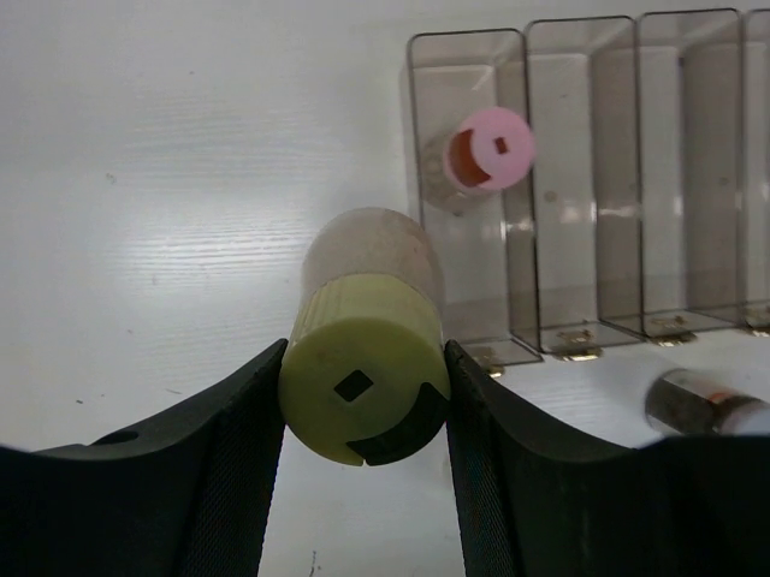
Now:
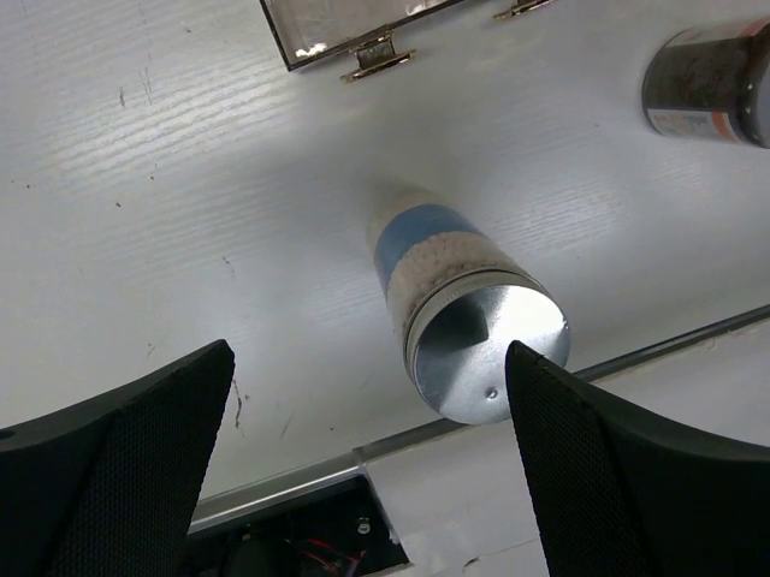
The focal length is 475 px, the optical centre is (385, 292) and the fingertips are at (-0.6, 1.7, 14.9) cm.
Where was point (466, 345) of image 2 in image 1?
out of view
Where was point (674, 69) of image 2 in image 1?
[668, 399]
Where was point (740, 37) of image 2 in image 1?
[708, 399]
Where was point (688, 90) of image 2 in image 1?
[676, 417]
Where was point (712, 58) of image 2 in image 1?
[691, 404]
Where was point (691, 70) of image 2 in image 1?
[678, 406]
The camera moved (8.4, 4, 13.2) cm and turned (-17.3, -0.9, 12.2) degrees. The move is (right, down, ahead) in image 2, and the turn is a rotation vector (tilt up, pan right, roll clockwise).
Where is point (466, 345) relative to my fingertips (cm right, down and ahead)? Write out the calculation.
Match in image 1: out of view, so can't triangulate
Estimated depth ≈ 16.0 cm
Right of the camera = (x - centre x) · depth / focal length = (466 - 385) · 16.0 / 475 = 2.7 cm
Down from the camera = (y - centre y) · depth / focal length = (345 - 292) · 16.0 / 475 = 1.8 cm
Offset = (right, down, depth) - fingertips = (2.7, 1.8, 16.0) - (-0.6, 1.7, 14.9) = (3.3, 0.1, 1.1) cm
If I closed now, would that point be between the fingertips? maybe
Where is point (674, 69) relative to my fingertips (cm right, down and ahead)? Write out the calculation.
Match in image 1: (668, 399)
Lens distortion: small
Without the rotation = (668, 399) rotated by (17.3, 0.9, -12.2) degrees = (678, 192)
Parallax in y = 192 - 69 = 123 px
Pixels from centre = 192 - 292 = -100 px
Depth = (focal length · move down - pixels from centre · move ahead) / parallax = (475 · 4 - (-100) · 13.2) / 123 = (1900 - (-1320)) / 123 = 3220 / 123 = 26.2 cm
Right of the camera ≈ 16.2 cm
Down from the camera ≈ -12.6 cm
Offset = (right, down, depth) - fingertips = (16.2, -12.6, 26.2) - (-0.6, 1.7, 14.9) = (16.8, -14.3, 11.3) cm
If I closed now, would that point be between the fingertips? no
